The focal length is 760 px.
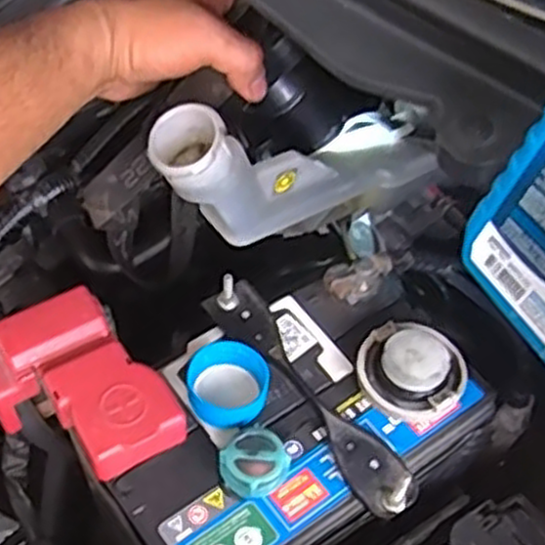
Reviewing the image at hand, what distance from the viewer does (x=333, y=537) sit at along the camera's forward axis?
0.368 meters

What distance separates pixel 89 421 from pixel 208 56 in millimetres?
215

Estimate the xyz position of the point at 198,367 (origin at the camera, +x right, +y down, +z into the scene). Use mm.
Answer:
(-38, 50, 387)

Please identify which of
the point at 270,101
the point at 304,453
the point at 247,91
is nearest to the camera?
the point at 304,453

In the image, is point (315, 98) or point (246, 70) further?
point (315, 98)

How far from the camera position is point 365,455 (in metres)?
0.372

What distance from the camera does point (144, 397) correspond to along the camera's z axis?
34.3cm

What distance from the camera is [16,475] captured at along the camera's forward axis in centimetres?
48.3

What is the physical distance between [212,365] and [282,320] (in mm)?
52

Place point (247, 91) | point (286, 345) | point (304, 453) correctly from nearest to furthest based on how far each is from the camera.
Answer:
point (304, 453) → point (286, 345) → point (247, 91)

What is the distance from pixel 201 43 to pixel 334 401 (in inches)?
8.15

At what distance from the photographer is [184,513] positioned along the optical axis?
1.142ft

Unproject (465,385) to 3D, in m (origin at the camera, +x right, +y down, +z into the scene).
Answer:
(0.097, 0.058, 0.389)

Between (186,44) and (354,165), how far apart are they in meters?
0.147

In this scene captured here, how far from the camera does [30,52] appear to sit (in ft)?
1.235

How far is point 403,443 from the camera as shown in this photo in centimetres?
37.9

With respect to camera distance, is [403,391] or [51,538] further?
[51,538]

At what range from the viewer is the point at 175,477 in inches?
14.15

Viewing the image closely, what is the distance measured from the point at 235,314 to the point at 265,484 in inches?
4.05

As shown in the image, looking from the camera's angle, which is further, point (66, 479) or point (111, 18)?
point (66, 479)

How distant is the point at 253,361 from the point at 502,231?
18.0cm

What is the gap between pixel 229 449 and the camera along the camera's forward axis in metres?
0.357

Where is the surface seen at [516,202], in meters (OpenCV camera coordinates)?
(0.067, -0.019, 0.222)
